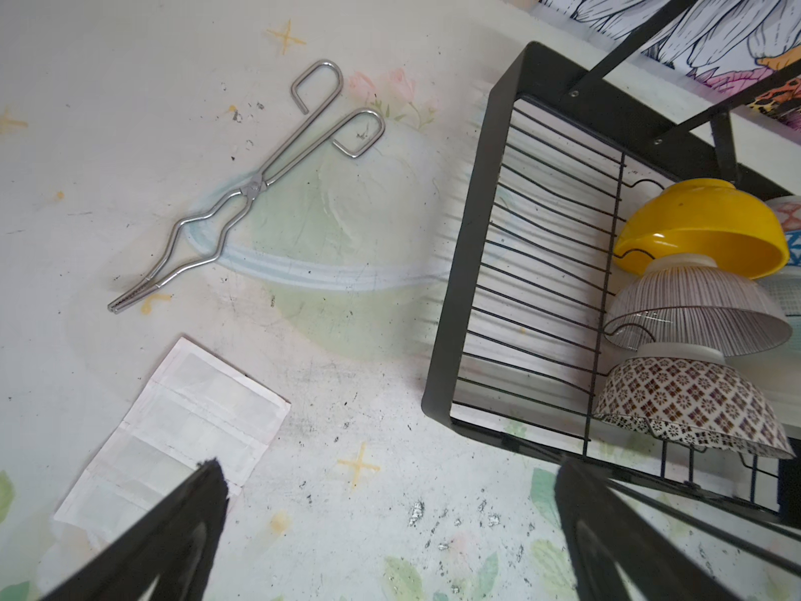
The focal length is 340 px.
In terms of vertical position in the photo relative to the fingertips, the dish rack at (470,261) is further up.
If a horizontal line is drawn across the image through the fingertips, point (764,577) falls below it.
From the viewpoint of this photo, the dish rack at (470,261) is 25.5 centimeters away.
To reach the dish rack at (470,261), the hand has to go right.
